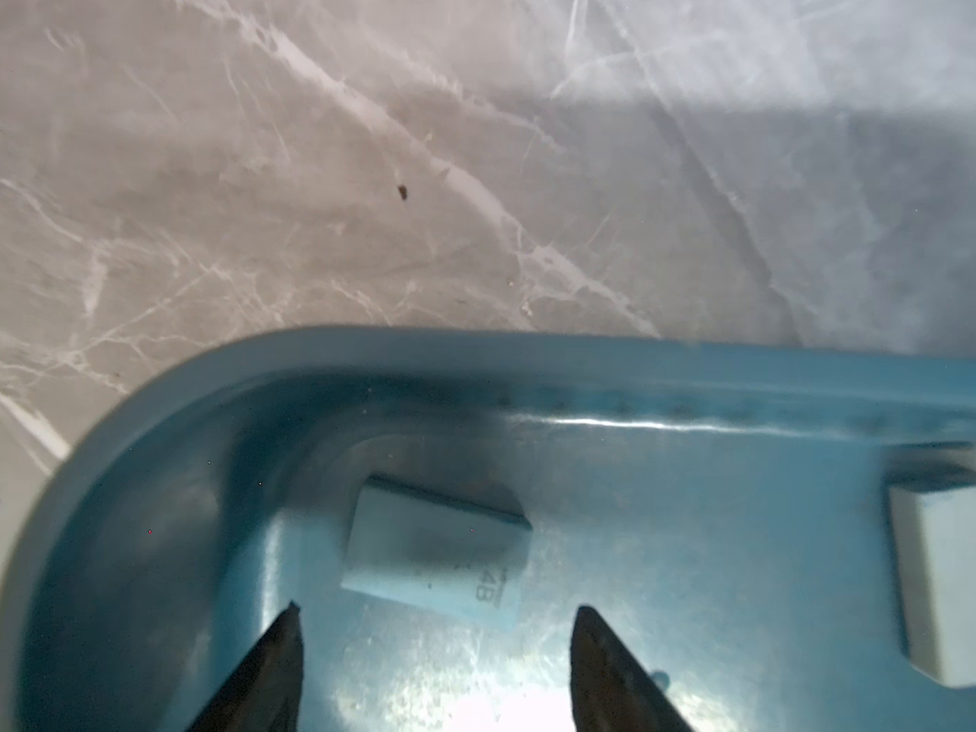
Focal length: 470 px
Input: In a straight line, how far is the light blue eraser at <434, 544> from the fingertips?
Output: 2cm
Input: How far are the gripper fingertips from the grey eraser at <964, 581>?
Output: 13cm
